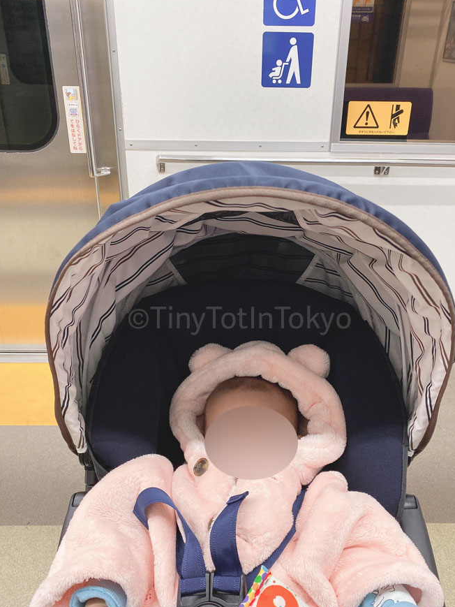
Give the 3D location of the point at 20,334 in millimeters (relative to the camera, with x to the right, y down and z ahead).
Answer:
(-985, 151, 2404)

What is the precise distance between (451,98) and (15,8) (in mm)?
1642

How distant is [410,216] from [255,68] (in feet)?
2.79

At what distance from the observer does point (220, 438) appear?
95 cm

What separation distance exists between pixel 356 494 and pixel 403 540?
10 centimetres

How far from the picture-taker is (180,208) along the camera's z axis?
0.70m

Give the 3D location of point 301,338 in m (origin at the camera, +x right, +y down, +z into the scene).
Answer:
(0.17, 0.08, 1.12)

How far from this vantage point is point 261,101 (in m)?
1.89

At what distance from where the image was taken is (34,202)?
2.14 meters

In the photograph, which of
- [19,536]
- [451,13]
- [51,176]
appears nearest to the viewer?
[19,536]

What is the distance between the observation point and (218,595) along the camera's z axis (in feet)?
2.55

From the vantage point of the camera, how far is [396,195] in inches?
79.6

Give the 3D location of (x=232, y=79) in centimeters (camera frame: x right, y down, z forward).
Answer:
(2, -82, 186)

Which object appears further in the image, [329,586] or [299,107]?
[299,107]

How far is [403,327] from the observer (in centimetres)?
91

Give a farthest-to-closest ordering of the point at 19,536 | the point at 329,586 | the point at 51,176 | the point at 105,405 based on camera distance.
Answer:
the point at 51,176 → the point at 19,536 → the point at 105,405 → the point at 329,586

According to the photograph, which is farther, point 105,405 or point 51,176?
point 51,176

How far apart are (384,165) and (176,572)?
1651 mm

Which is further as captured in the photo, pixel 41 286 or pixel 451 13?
pixel 41 286

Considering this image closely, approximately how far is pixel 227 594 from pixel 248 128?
161 cm

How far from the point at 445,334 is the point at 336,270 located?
1.25ft

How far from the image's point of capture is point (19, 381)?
224 centimetres

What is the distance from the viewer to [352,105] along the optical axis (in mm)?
1892
